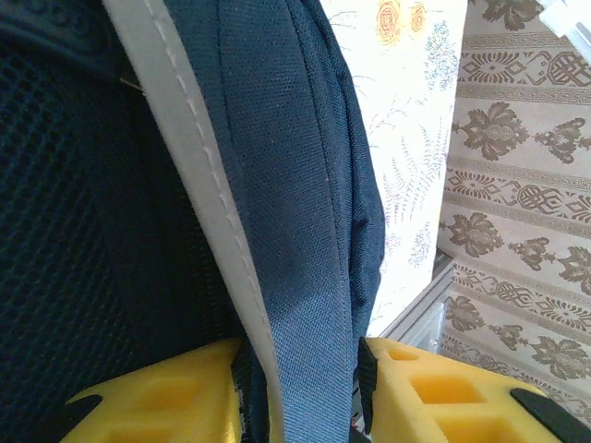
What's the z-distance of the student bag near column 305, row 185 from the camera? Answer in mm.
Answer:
84 mm
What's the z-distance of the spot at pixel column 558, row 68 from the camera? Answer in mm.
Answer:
358 mm
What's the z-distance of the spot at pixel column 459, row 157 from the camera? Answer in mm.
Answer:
462 mm
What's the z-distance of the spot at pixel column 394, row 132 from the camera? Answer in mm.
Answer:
299 mm
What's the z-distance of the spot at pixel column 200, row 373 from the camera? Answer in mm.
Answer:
71 mm
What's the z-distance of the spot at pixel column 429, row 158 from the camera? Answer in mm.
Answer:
363 mm
